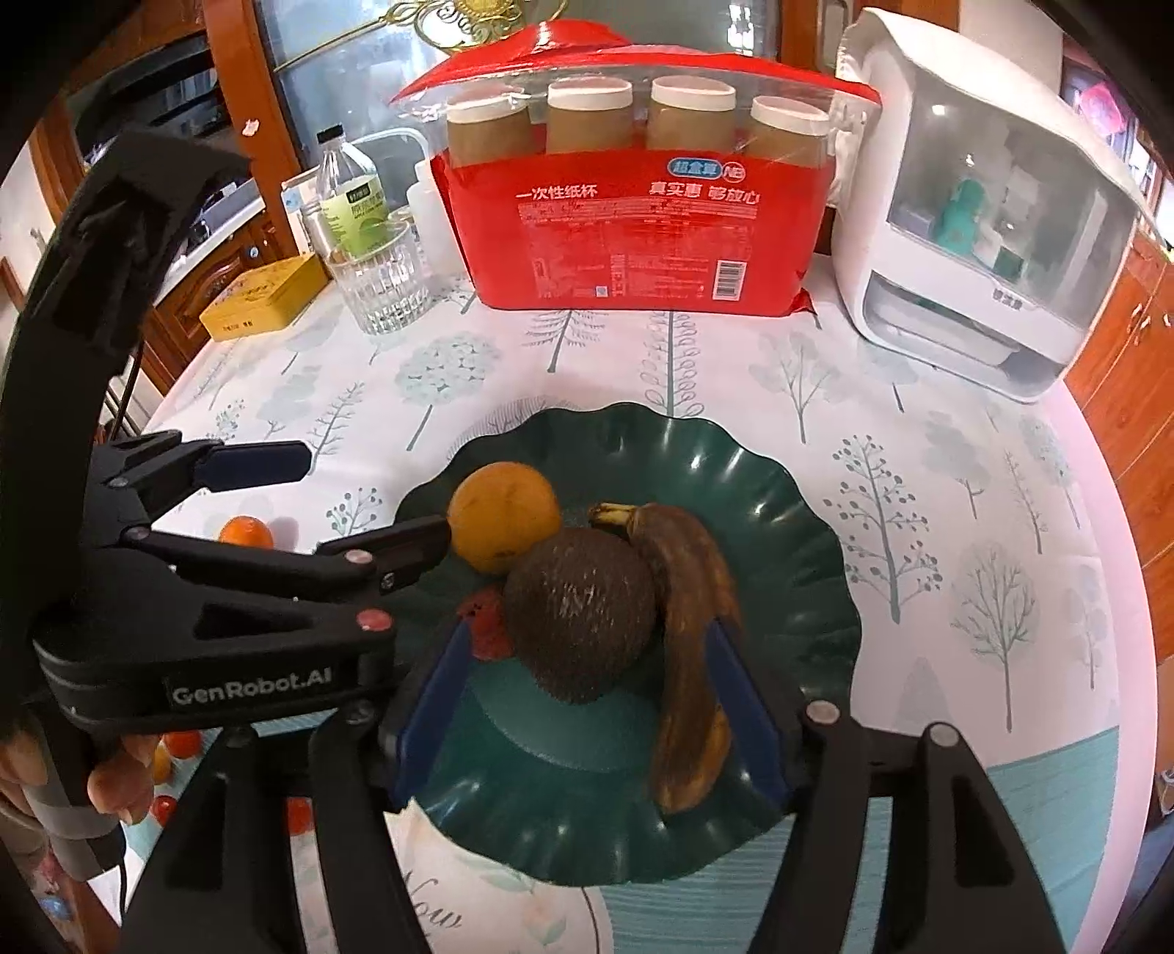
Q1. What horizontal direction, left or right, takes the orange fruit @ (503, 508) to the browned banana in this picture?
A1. right

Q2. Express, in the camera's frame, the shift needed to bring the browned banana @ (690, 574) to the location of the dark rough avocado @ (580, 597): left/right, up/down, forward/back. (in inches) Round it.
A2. 2 left; 0 down; 1 back

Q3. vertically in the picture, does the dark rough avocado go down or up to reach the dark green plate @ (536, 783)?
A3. down

